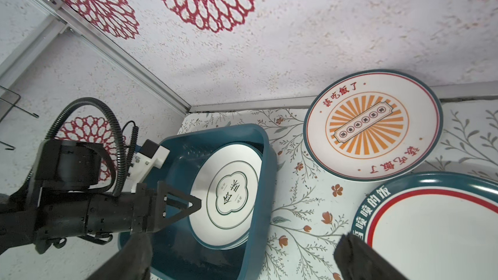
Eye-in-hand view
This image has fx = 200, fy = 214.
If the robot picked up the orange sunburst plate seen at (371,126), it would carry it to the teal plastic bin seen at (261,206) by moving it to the left in the frame.
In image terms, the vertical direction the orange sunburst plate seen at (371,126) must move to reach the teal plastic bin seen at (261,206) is down.
